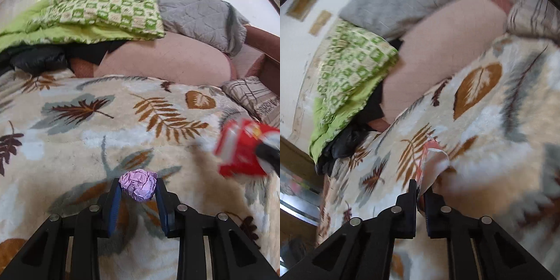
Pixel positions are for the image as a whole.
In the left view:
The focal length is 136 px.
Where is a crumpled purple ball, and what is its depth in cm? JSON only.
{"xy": [138, 185], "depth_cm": 10.7}
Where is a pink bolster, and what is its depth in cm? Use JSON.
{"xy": [167, 59], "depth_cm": 40.4}
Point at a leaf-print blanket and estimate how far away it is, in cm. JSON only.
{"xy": [55, 154], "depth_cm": 15.4}
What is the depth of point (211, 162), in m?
0.20
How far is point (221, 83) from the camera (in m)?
0.50
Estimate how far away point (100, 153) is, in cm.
16.7
